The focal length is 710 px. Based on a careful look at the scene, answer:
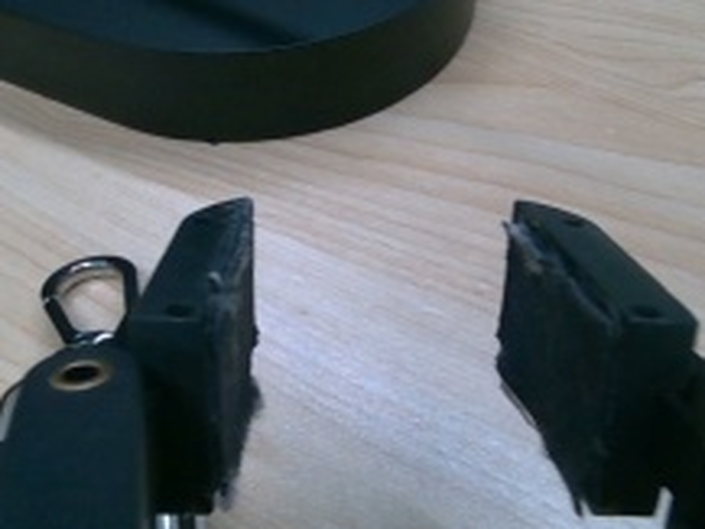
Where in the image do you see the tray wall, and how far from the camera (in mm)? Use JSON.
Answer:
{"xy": [287, 89], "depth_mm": 180}

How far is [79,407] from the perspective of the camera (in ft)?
0.212

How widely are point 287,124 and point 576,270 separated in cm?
12.1

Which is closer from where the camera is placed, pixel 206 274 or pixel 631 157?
pixel 206 274

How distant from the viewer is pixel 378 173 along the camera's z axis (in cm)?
18.7

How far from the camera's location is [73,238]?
0.566ft

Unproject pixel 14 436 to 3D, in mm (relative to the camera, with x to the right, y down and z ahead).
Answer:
(-29, 15, 60)

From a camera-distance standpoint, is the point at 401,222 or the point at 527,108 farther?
the point at 527,108

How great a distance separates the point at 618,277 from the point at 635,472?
2.2 centimetres

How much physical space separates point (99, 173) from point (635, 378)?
152mm

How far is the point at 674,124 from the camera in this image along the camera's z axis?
199 mm

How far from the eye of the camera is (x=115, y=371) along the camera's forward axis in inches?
2.75

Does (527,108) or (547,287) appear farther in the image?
(527,108)

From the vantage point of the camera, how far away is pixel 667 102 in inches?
8.06

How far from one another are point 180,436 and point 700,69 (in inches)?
7.91

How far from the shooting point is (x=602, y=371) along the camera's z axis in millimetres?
77

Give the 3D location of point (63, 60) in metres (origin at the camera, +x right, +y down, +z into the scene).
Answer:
(-0.078, -0.056, 0.186)

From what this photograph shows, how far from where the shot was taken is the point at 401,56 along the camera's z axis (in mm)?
190
